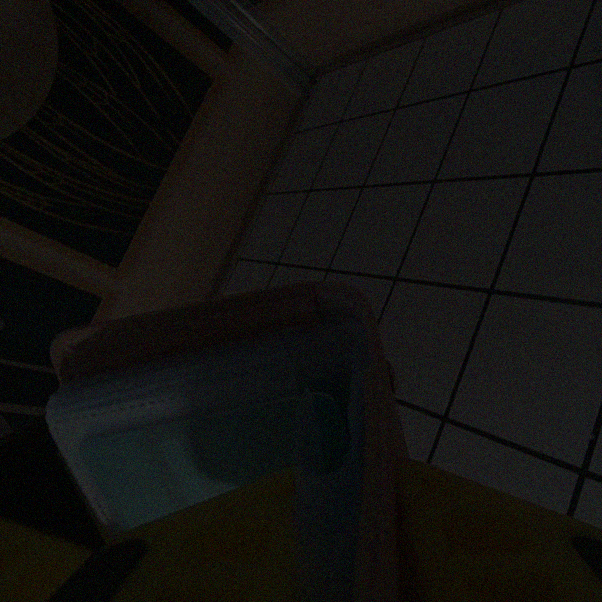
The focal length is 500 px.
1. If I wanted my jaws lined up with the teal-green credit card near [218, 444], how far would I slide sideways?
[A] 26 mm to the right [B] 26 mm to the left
[B]
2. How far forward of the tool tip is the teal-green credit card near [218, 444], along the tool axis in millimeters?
7 mm
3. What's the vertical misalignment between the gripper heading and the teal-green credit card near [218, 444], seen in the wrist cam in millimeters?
5 mm up
